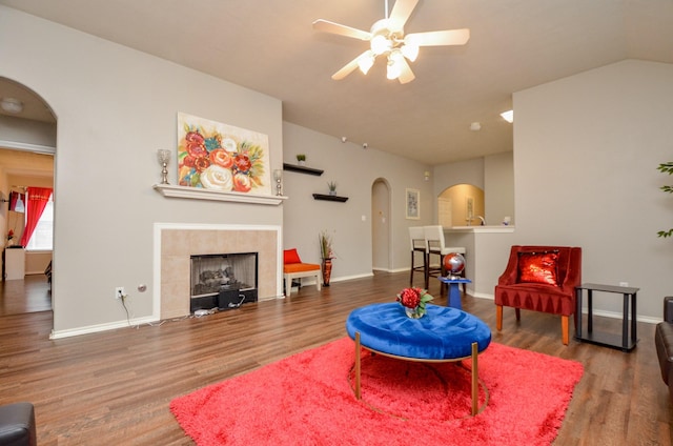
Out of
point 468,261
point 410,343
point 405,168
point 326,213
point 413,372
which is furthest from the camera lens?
point 405,168

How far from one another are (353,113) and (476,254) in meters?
3.07

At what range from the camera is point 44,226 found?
26.2ft

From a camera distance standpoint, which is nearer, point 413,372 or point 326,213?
point 413,372

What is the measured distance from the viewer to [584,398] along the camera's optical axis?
72.6 inches

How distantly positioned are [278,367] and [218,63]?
11.6 ft

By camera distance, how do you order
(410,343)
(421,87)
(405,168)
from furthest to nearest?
(405,168) → (421,87) → (410,343)

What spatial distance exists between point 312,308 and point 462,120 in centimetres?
420

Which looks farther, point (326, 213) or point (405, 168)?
point (405, 168)

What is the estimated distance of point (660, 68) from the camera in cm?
341

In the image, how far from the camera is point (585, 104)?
3832mm

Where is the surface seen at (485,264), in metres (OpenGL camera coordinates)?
(2.28, -0.64, -4.62)

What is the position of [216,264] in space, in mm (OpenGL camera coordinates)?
(-1673, -577, -4188)

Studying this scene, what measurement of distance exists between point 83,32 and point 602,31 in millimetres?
5271

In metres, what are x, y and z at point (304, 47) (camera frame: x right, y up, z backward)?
(-0.36, 1.95, -3.36)

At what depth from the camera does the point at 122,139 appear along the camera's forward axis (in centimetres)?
335

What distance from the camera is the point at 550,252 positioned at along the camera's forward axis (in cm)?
331

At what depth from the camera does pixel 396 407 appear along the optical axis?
1727 millimetres

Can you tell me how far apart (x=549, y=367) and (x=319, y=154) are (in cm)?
504

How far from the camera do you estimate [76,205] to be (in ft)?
10.1

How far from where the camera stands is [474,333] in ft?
5.89

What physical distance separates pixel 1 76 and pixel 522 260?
550 cm

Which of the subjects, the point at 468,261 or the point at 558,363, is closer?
the point at 558,363
